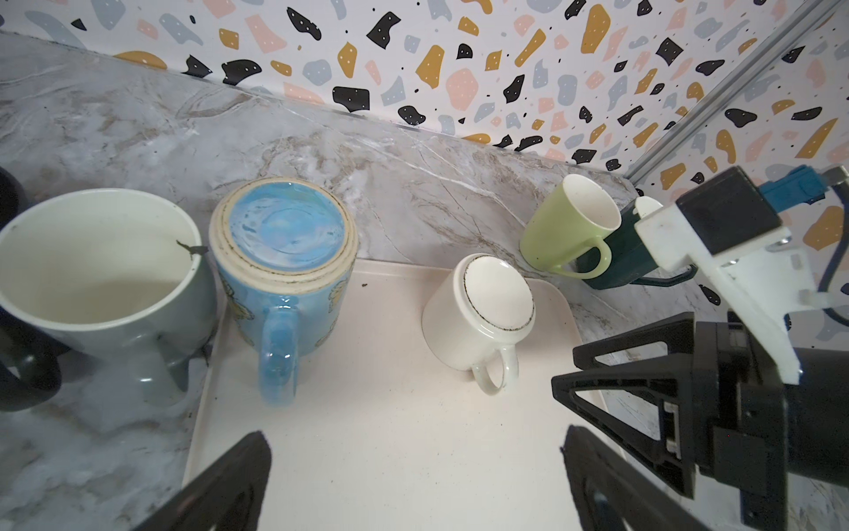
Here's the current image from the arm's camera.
Q1. how long is the handle @ <278, 352>
No need to be exact.
A1. 6 cm.

Q2. Which of these two is further from the camera: the handle @ <278, 352>, the white mug @ <104, 281>?
A2. The white mug.

